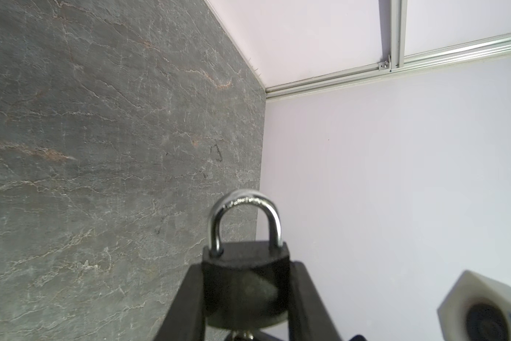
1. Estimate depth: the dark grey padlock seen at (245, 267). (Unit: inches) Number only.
3.3
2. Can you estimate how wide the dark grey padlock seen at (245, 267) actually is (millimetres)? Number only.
31
